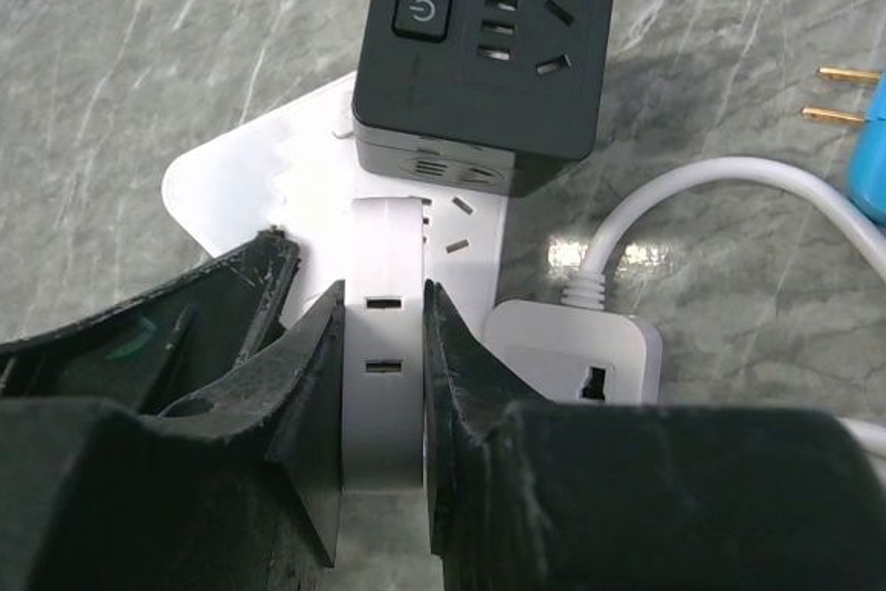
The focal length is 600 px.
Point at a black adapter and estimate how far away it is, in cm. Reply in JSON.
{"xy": [477, 93], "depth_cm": 14.5}
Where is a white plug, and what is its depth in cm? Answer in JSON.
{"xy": [585, 356], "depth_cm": 17.2}
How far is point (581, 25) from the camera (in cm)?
14.5
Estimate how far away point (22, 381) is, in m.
0.176
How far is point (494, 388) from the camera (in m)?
0.084
